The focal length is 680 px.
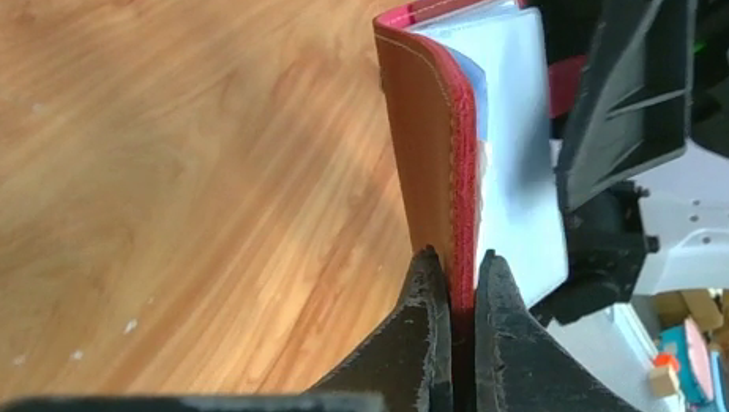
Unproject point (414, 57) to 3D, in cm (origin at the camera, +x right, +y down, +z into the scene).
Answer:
(1.0, -2.9, 13.2)

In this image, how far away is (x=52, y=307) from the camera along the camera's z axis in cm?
28.2

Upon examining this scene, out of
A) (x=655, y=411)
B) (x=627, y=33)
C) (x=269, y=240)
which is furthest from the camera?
(x=655, y=411)

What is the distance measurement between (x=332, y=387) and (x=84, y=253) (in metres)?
0.244

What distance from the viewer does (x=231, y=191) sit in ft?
1.243

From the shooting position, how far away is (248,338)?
13.87 inches

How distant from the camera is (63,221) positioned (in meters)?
0.298

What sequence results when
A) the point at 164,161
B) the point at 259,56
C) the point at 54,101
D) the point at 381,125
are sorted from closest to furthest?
1. the point at 54,101
2. the point at 164,161
3. the point at 259,56
4. the point at 381,125

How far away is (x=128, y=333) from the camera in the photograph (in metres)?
0.303

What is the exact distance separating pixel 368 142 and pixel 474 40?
34.1cm

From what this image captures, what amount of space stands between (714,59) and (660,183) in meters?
0.483

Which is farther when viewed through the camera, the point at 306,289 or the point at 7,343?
the point at 306,289

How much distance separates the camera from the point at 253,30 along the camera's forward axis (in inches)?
17.51

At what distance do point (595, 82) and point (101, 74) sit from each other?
23.6 centimetres

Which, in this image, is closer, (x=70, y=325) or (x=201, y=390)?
(x=70, y=325)

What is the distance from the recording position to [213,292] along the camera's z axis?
34.6 centimetres

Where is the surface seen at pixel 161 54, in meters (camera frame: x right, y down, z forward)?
(-0.103, -0.079, 0.374)

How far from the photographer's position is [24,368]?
266mm

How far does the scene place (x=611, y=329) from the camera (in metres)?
0.803

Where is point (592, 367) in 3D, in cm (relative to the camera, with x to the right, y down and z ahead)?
(24.5, 17.3, 70.7)

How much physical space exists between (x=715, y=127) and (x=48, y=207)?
311 millimetres

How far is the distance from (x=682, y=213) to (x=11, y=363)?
1.269 ft

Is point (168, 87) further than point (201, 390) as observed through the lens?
Yes
